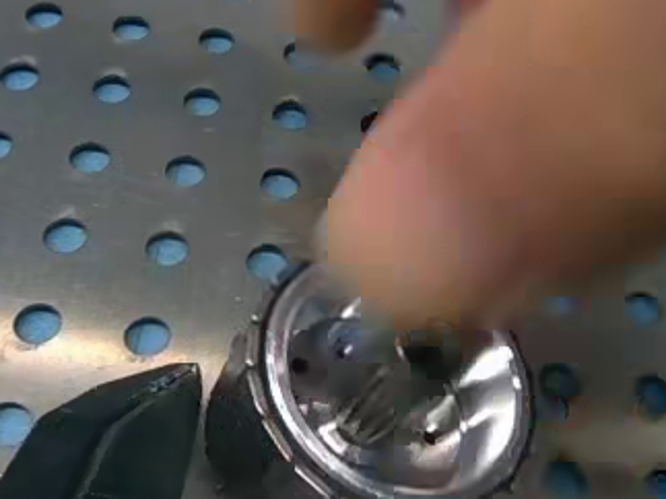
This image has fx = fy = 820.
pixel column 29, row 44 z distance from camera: 0.150 m.
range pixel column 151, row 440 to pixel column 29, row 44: 0.095 m.
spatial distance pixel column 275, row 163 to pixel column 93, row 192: 0.030 m.
